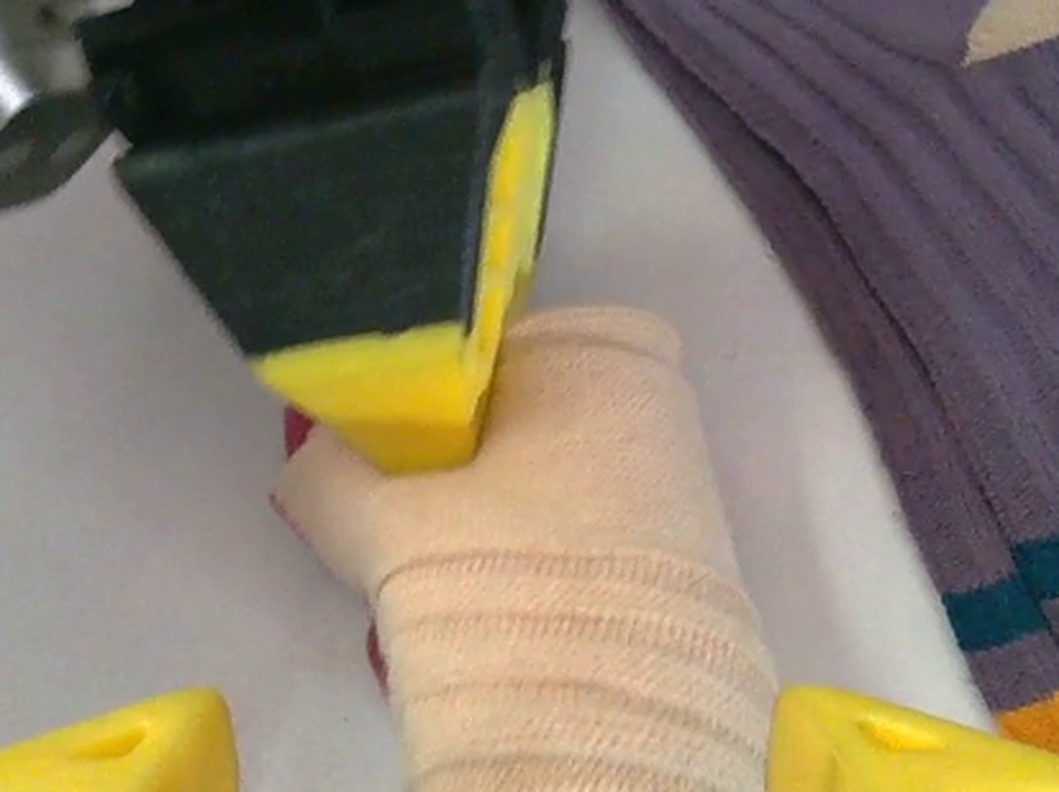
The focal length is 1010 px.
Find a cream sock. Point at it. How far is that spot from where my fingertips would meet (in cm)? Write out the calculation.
Where the fingertips would meet: at (500, 742), depth ≈ 9.4 cm
Cream sock: at (560, 603), depth ≈ 13.9 cm
Forward = object depth − fingertip depth = 13.9 − 9.4 = 4.5 cm
Right of the fingertips ≈ 0.9 cm
Down from the fingertips ≈ -0.2 cm
Straight-line distance = √(forward² + right² + down²) = √(4.5² + 0.9² + (-0.2)²) = 4.6 cm
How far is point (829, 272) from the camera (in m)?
0.206
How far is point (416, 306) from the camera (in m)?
0.141
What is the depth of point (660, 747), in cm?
12.7
